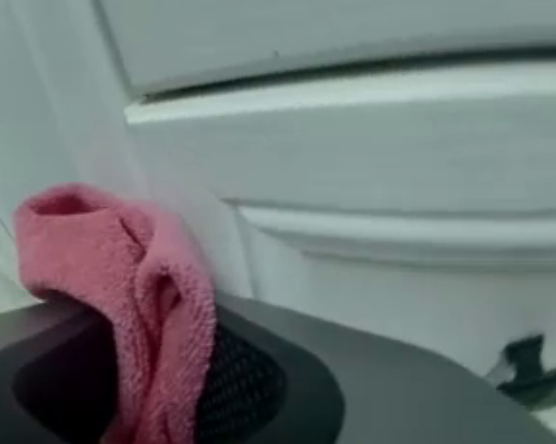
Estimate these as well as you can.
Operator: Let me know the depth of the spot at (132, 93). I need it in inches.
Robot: 3.0 inches.
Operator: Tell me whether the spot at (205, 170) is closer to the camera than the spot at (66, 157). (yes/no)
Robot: Yes.
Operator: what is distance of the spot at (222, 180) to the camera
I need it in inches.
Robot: 3.3 inches.
